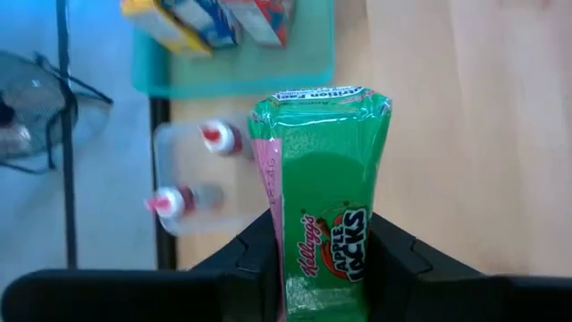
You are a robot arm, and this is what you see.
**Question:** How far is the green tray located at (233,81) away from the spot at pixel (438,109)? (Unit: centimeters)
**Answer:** 26.1 centimetres

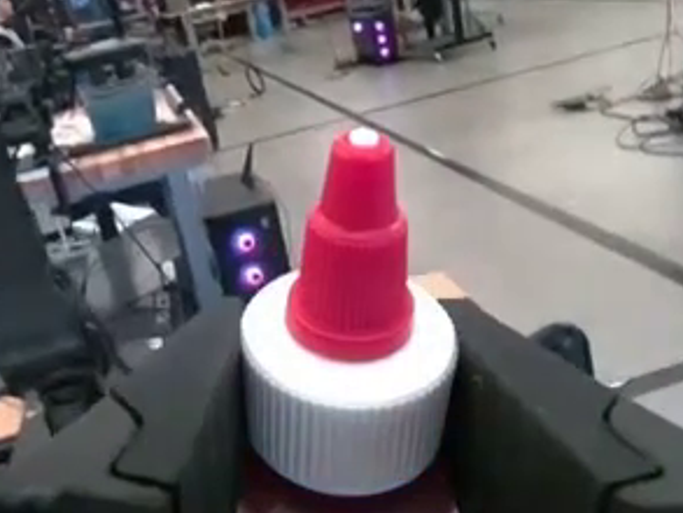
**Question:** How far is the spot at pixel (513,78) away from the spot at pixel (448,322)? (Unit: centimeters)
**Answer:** 549.1 centimetres

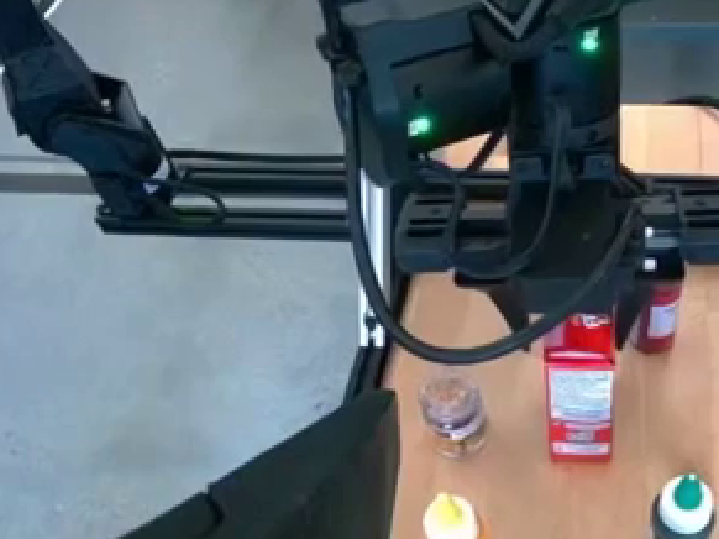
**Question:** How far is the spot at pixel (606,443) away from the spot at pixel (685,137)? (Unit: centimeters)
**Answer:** 34.6 centimetres

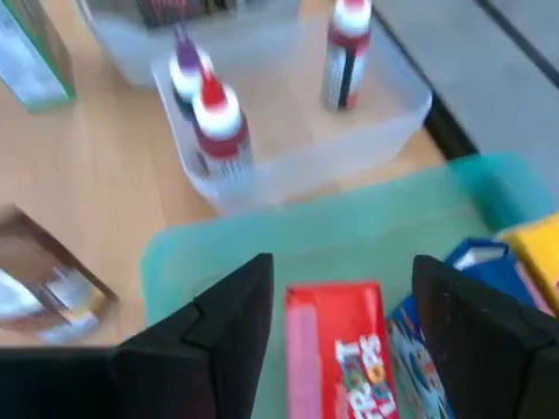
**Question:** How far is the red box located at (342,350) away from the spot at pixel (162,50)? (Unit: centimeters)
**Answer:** 29.9 centimetres

